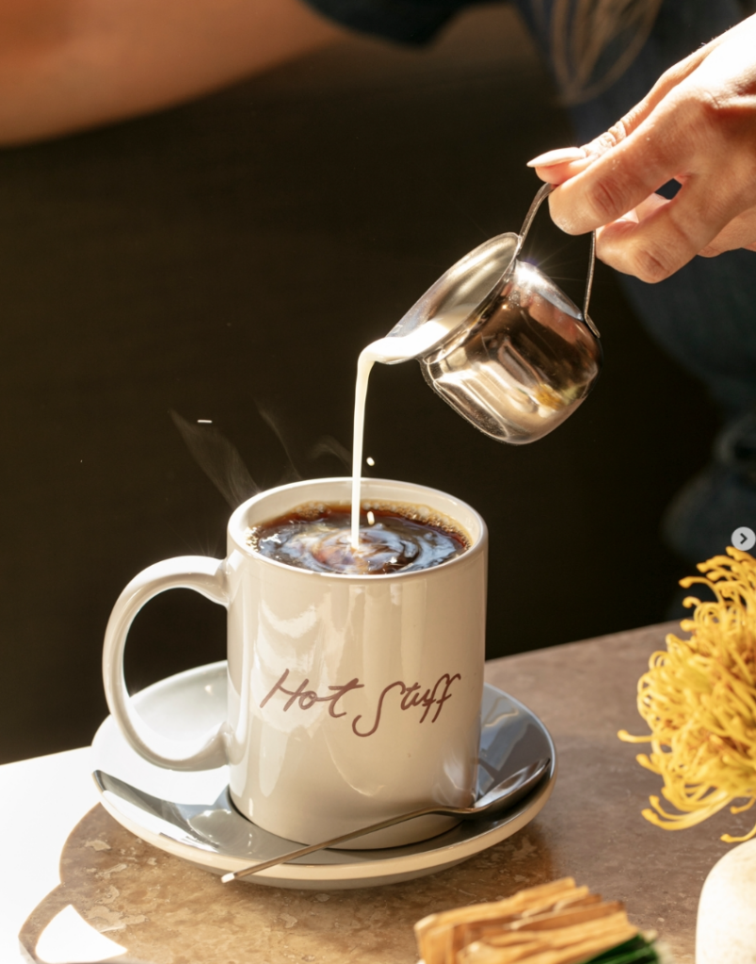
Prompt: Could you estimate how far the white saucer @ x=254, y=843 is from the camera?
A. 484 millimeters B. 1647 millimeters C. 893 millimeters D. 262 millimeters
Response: A.

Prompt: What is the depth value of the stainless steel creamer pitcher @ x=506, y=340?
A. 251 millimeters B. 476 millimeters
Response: B.

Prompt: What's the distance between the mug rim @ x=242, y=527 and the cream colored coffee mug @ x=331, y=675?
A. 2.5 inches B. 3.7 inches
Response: A.

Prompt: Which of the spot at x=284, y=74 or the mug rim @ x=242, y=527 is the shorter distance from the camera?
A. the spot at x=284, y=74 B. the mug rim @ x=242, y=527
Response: B.

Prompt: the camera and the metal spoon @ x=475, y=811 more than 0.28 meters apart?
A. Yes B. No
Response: A.

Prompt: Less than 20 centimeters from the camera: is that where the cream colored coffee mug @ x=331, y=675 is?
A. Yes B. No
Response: B.

